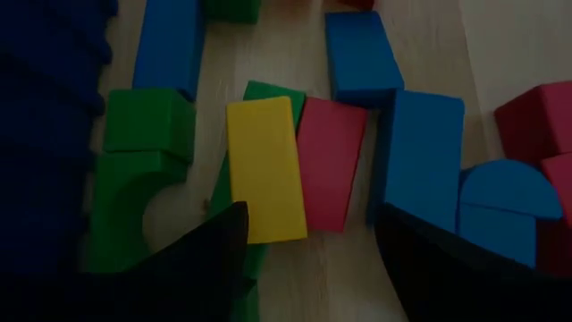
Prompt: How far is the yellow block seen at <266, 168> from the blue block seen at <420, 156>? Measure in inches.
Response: 2.5 in

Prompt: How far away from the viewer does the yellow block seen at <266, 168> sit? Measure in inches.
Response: 4.8 in

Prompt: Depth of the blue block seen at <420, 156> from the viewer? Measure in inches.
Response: 4.7 in

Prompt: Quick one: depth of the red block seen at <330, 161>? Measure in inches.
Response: 5.3 in

